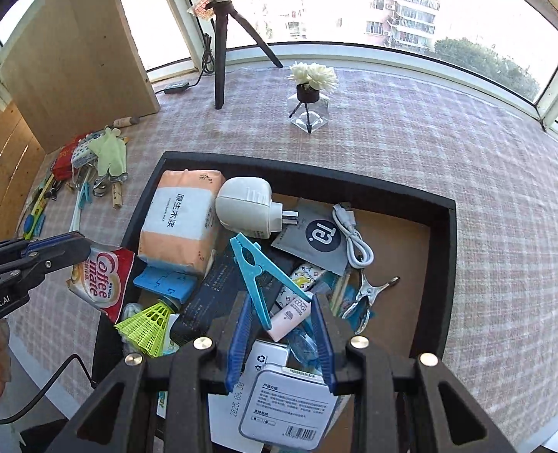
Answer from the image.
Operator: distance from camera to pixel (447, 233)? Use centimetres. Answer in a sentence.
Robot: I'd estimate 19.3 cm.
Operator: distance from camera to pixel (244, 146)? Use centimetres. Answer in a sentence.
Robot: I'd estimate 31.4 cm.
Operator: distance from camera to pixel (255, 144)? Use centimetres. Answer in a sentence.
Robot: I'd estimate 31.3 cm.
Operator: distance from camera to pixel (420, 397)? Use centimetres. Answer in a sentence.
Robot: I'd estimate 4.8 cm.
